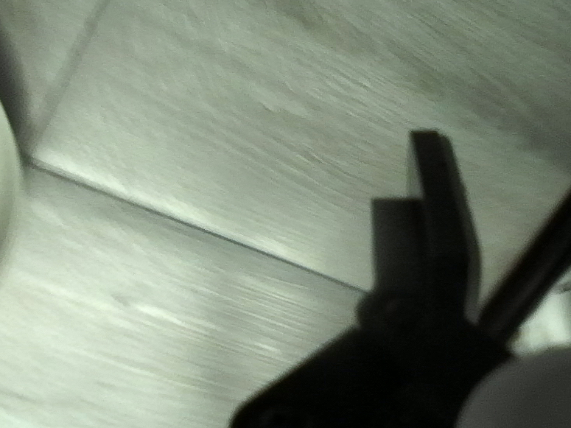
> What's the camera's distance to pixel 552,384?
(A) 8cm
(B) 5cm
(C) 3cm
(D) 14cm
A
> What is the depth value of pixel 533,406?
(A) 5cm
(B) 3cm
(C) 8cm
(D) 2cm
C
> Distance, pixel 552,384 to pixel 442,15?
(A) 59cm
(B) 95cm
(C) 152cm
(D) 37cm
D
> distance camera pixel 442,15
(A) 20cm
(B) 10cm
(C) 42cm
C
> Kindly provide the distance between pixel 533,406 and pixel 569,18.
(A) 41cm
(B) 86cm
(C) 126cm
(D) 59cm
A
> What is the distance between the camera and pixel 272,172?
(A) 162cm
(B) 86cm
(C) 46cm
C
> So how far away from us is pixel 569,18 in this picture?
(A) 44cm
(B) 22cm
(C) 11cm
A
